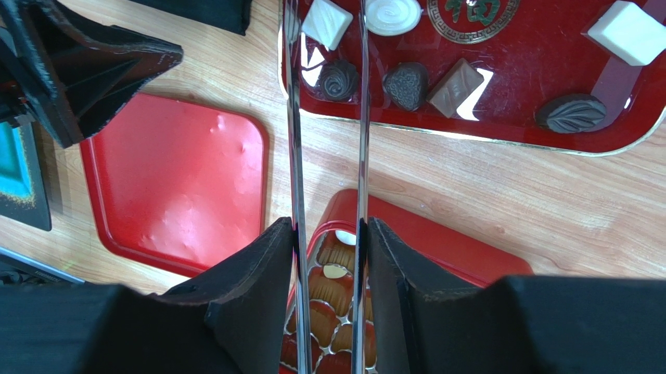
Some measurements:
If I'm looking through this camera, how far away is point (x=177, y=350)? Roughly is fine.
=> approximately 5cm
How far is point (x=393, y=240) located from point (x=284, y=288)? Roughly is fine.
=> approximately 4cm
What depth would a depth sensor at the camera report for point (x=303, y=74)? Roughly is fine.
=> approximately 25cm
